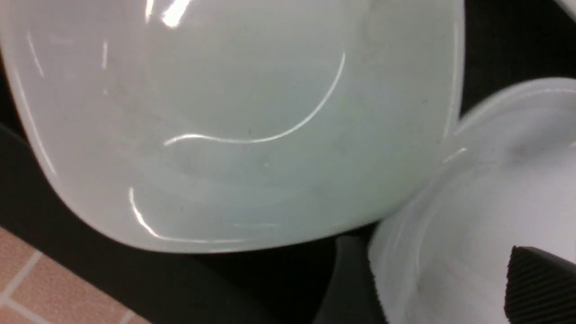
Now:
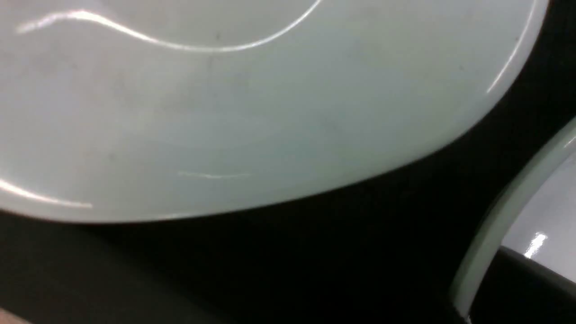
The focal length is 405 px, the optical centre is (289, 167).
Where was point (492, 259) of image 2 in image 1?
on the gripper
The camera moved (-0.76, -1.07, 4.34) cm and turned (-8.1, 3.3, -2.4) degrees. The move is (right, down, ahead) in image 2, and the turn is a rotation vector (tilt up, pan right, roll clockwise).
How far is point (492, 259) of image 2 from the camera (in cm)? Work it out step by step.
In image 1: it moves with the camera, so can't triangulate
Depth by eye ~ 10.2 cm
